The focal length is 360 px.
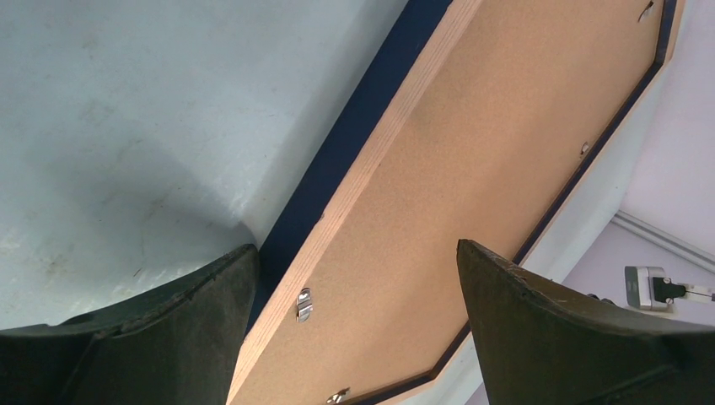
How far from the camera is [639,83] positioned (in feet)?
1.280

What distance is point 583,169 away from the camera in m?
0.397

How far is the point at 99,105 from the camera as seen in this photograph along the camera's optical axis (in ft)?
0.298

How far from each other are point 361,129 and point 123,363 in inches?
3.95

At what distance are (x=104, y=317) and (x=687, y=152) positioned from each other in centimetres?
76.6

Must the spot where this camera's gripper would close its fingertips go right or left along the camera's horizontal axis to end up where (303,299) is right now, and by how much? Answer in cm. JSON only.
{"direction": "left", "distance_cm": 2.6}

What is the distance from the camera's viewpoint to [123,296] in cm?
12.3

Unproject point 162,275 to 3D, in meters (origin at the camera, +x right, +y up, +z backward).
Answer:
(-0.071, -0.026, -0.129)

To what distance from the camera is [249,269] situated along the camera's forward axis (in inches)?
5.38

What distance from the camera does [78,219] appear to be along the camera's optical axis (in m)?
0.102

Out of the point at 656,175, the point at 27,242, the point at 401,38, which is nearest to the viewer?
the point at 27,242

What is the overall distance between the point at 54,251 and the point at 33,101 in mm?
43

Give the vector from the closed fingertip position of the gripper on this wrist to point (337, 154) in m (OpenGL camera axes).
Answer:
(-0.007, 0.037, 0.011)

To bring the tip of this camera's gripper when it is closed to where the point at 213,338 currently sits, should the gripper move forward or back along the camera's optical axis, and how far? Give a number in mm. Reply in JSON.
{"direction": "back", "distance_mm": 45}

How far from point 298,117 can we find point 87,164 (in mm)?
66

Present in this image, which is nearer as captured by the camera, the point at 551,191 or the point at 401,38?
the point at 401,38

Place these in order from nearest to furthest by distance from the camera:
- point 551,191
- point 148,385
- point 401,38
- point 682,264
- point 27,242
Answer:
point 148,385 → point 27,242 → point 401,38 → point 551,191 → point 682,264

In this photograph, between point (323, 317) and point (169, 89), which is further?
point (323, 317)

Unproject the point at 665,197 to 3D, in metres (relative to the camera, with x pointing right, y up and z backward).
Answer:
(0.607, 0.012, -0.711)

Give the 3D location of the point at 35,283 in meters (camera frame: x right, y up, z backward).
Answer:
(-0.093, -0.023, -0.103)

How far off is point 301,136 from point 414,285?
6.30 inches

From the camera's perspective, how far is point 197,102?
10.6 cm

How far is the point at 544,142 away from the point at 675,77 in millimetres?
348

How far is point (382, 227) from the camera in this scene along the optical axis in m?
0.191

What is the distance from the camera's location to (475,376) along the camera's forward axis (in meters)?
0.735

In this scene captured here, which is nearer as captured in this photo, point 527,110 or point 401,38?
point 401,38

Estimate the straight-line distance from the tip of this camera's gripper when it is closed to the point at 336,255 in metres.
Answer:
0.030
